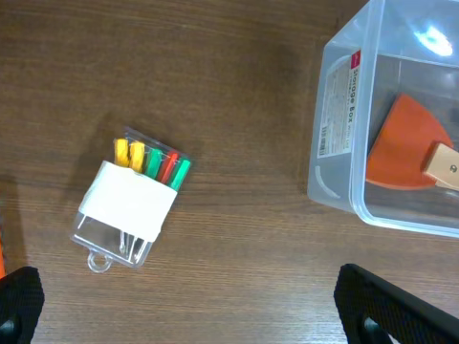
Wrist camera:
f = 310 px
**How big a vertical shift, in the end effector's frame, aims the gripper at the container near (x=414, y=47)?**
0.050 metres up

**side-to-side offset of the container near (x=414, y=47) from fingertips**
0.218 metres right

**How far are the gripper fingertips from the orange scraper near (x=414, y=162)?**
0.315 metres

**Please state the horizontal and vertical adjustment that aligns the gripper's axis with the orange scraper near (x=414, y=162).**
0.225 metres right and 0.055 metres down

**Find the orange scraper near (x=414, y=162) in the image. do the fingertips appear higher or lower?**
lower

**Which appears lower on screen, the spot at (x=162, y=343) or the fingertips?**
the spot at (x=162, y=343)

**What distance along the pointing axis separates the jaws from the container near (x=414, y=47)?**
0.254 metres

